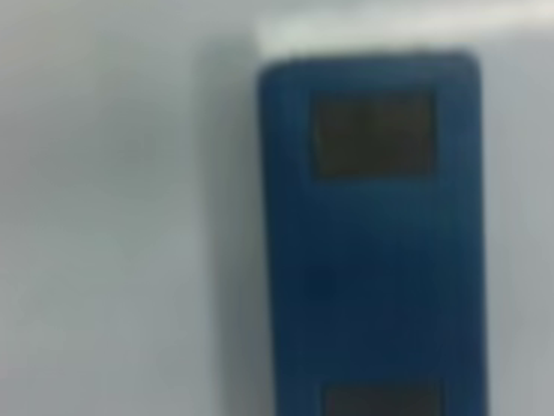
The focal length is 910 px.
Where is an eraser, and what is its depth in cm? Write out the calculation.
Position in the image: (374, 269)
Edges: (268, 276), (484, 269)
Apparent size = sqrt((484 - 268)^2 + (276 - 269)^2) = 216 px
Actual size: about 4.9 cm
Depth = focal length * actual size / apparent size = 910 * 4.9 / 216 = 20.6 cm
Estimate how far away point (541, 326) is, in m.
0.223
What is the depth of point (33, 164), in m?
0.222
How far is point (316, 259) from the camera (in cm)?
20.7
